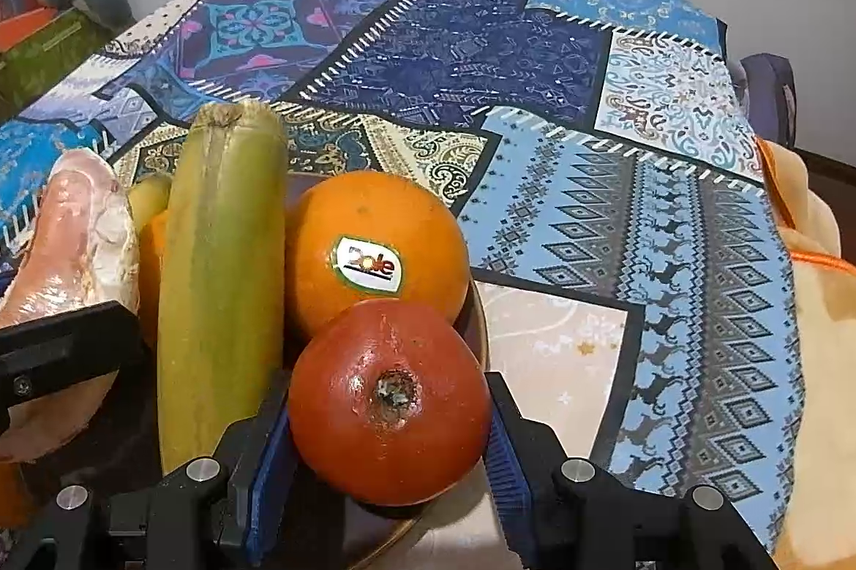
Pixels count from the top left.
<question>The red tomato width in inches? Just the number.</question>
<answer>1.7</answer>
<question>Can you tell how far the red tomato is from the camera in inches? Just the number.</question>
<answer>3.5</answer>
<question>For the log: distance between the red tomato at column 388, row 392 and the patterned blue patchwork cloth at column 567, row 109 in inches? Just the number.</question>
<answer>9.9</answer>
